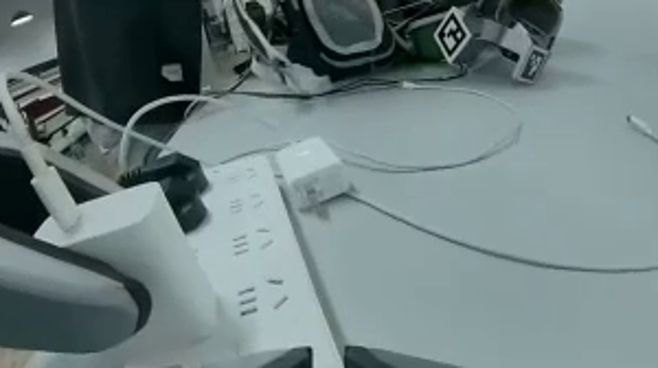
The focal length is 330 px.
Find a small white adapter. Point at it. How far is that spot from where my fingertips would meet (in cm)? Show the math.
Where the fingertips would meet: pixel (318, 341), depth: about 10.7 cm
Small white adapter: pixel (314, 174), depth: about 24.5 cm
Forward = object depth - fingertip depth = 24.5 - 10.7 = 13.8 cm
Right of the fingertips: about -1.1 cm
Down from the fingertips: about -6.2 cm
Straight-line distance = sqrt(forward^2 + right^2 + down^2) = sqrt(13.8^2 + (-1.1)^2 + (-6.2)^2) = 15.2 cm
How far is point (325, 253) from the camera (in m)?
0.211
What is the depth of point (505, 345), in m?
0.140
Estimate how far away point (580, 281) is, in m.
0.160
